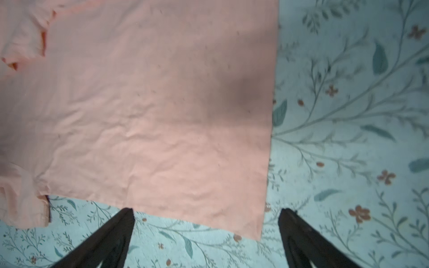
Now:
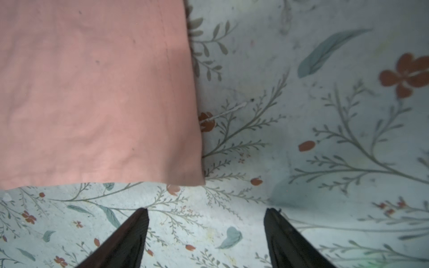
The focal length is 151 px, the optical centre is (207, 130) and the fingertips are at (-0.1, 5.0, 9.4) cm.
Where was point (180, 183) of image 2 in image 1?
[243, 235]
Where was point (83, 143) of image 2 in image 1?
[193, 198]
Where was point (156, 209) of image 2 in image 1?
[222, 248]
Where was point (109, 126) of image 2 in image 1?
[212, 194]
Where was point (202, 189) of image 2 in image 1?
[255, 242]
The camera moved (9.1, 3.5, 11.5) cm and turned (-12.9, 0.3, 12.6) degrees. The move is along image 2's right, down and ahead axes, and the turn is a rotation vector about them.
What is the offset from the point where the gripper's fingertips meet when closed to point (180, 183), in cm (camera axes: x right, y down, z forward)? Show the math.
Same point in image 1: (243, 235)
Lens distortion: small
With the camera's turn undone = (243, 235) rotated by (12.9, -0.3, -12.6) degrees = (254, 182)
Parallax in x = 254 − 180 = 74 px
Pixels from centre = 254 − 207 = 47 px
Depth = (focal length × move right − pixels from centre × move ahead) ÷ parallax = (151 × 9.1 − 47 × 11.5) ÷ 74 = (1374.1 − 540.5) ÷ 74 = 833.6 ÷ 74 = 11.3 cm
Right of the camera ≈ -2.0 cm
Down from the camera ≈ 3.7 cm
Offset = (right, down, depth) − fingertips = (-2.0, 3.7, 11.3) − (-0.1, 5.0, 9.4) = (-1.9, -1.3, 1.9) cm
Between the fingers? no
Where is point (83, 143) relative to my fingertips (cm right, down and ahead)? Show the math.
Same point in image 1: (193, 198)
Lens distortion: small
With the camera's turn undone = (193, 198) rotated by (12.9, -0.3, -12.6) degrees = (204, 162)
Parallax in x = 204 − 83 = 121 px
Pixels from centre = 204 − 207 = -3 px
Depth = (focal length × move right − pixels from centre × move ahead) ÷ parallax = (151 × 9.1 − (-3) × 11.5) ÷ 121 = (1374.1 − (-34.5)) ÷ 121 = 1408.6 ÷ 121 = 11.6 cm
Right of the camera = (x − centre x) × depth ÷ focal length = (83 − 207) × 11.6 ÷ 151 = -9.5 cm
Down from the camera = (y − centre y) × depth ÷ focal length = (143 − 130) × 11.6 ÷ 151 = 1.0 cm
Offset = (right, down, depth) − fingertips = (-9.5, 1.0, 11.6) − (-0.1, 5.0, 9.4) = (-9.4, -4.0, 2.2) cm
Between the fingers? no
